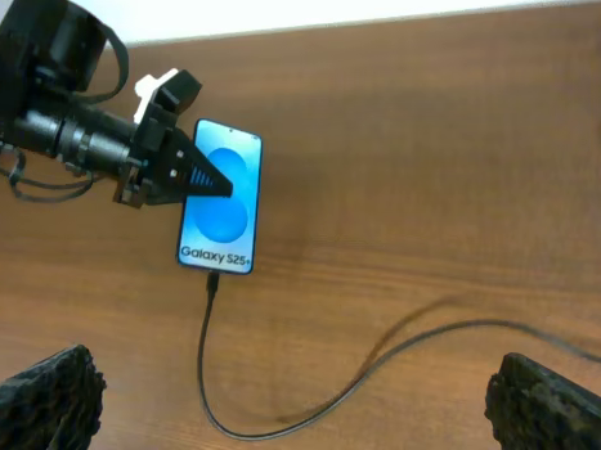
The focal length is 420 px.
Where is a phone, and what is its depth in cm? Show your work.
Position in the image: (218, 230)
Opposite edges: (213, 269), (234, 129)
Apparent size = √((234 − 213)² + (269 − 129)²) = 142 px
True size ≈ 15.0 cm
Depth = focal length × true size ÷ apparent size = 420 × 15.0 ÷ 142 = 44.4 cm
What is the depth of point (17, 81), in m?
0.310
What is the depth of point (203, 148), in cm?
42.2
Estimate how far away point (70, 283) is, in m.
0.508
